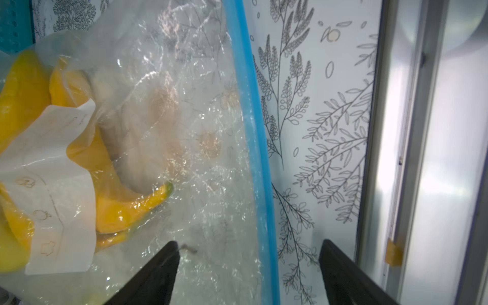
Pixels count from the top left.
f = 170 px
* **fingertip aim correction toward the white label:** left by 0.14 meters, up by 0.01 meters
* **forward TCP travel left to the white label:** 0.04 meters
